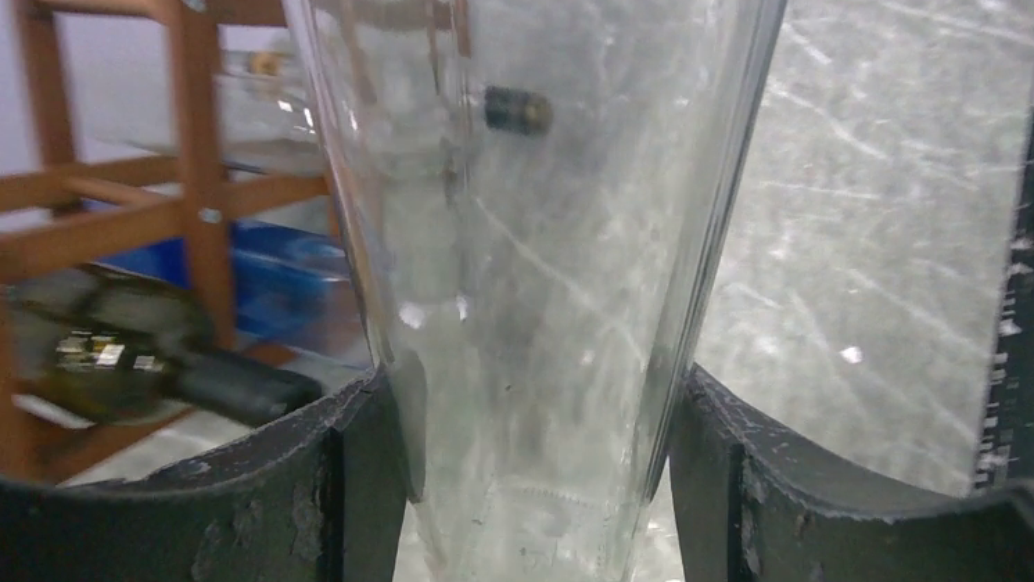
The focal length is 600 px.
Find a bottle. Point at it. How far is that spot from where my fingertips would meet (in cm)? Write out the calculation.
Where the fingertips would meet: pixel (544, 364), depth ≈ 14.9 cm
Bottle: pixel (119, 359), depth ≈ 26.8 cm
Ahead = object depth − fingertip depth = 26.8 − 14.9 = 11.9 cm
Right of the fingertips ≈ -19.8 cm
Down from the fingertips ≈ 1.2 cm
Straight-line distance = √(ahead² + right² + down²) = √(11.9² + (-19.8)² + 1.2²) = 23.1 cm
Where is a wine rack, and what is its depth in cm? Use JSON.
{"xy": [33, 449], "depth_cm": 26.2}
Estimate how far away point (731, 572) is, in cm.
8.8
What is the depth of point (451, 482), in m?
0.126
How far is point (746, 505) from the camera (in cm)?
8.1
